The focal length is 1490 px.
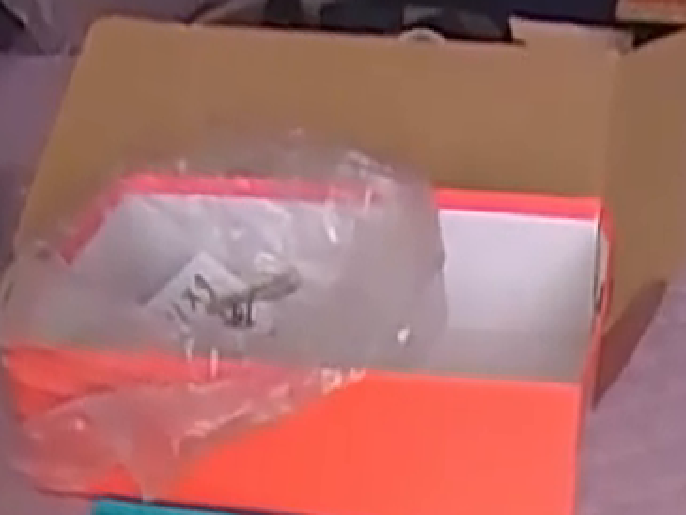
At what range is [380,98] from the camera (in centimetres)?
112.3

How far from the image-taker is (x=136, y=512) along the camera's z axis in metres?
0.765

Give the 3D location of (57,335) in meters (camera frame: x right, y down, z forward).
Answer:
(-0.150, 0.041, 0.776)

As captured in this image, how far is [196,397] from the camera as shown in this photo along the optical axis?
70.7cm

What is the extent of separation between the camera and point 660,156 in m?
1.097

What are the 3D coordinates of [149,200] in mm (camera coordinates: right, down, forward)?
(-118, -35, 905)

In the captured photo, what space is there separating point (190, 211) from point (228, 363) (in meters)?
0.219

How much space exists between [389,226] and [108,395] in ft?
0.666

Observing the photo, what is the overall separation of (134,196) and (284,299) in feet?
0.363

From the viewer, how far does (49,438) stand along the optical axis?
0.738 metres

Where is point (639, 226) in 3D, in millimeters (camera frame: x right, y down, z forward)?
(228, -23, 1149)

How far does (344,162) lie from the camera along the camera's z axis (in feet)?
2.820

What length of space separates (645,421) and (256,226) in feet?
0.845

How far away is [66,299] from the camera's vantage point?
779mm

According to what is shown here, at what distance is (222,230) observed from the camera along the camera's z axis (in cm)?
90.9

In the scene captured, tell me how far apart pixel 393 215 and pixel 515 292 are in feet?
0.277

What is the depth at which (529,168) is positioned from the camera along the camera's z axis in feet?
3.765

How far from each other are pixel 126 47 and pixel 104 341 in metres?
0.511
